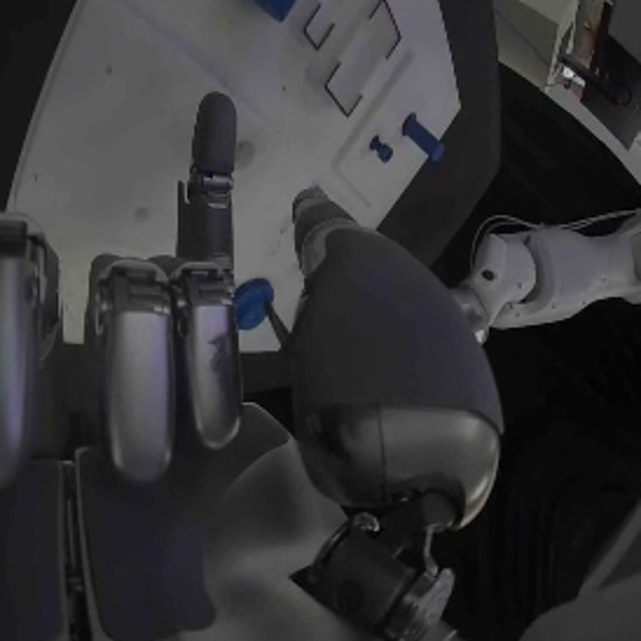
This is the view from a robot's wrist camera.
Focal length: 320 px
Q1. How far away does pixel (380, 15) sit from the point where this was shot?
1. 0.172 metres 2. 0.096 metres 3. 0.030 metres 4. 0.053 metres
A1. 1. 0.172 metres

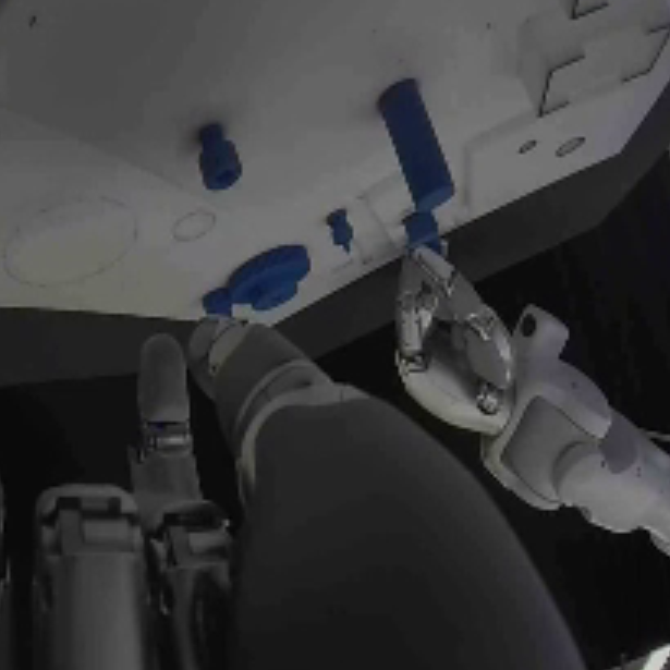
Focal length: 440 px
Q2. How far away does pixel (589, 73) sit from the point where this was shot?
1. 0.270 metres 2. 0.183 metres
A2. 2. 0.183 metres

